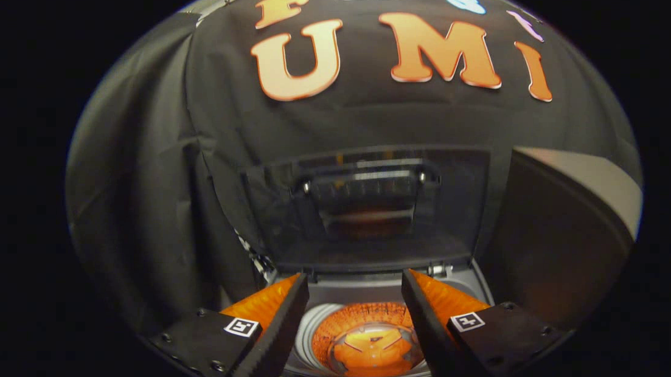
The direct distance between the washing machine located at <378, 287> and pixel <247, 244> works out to 66.4 cm.
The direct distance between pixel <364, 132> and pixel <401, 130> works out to 11.5 cm.
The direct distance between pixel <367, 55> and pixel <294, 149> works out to 42.8 cm.
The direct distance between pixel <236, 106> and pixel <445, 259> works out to 81.8 cm.
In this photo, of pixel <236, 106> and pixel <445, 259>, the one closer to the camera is pixel <445, 259>.
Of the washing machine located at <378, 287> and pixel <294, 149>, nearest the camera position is the washing machine located at <378, 287>.
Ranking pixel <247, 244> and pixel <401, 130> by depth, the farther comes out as pixel <247, 244>.
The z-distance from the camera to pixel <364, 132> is 57.0 cm.
